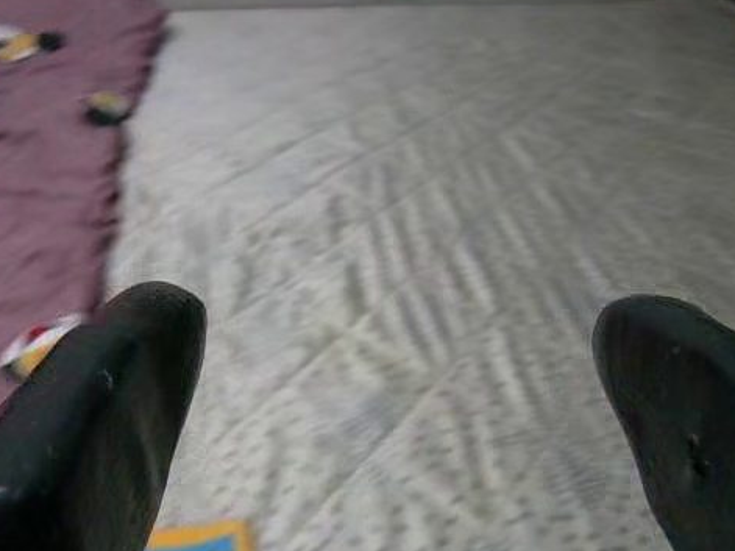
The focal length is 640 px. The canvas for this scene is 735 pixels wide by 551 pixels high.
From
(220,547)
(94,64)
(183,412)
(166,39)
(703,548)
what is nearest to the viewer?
(703,548)

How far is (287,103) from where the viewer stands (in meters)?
0.941

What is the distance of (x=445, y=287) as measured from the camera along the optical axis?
620 mm

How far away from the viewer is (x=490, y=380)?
1.726 ft

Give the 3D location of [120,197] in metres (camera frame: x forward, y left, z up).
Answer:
(0.741, 0.287, 0.090)

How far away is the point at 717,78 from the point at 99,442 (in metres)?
1.220

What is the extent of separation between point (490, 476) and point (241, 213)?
0.410 meters

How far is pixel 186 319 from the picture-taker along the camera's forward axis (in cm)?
9.7

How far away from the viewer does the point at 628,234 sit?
70.0 centimetres

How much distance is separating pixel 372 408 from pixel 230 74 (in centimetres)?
71.2

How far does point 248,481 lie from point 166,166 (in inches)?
18.89

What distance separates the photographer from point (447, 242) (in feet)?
2.230

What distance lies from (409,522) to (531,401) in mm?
146

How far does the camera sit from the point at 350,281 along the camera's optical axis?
2.049ft

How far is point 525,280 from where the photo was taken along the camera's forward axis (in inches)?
24.87

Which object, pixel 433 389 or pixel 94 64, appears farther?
pixel 94 64

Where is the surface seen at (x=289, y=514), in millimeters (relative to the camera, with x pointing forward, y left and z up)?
(430, 53, -162)

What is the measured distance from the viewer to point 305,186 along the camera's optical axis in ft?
2.499

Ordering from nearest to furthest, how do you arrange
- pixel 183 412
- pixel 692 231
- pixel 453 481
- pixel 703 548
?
pixel 703 548 < pixel 183 412 < pixel 453 481 < pixel 692 231

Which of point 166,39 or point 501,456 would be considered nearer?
point 501,456

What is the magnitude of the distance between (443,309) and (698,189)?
0.407 m

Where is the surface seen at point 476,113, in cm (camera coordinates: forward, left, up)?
(93.2, -15.8, 23.5)

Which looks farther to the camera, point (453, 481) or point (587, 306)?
point (587, 306)
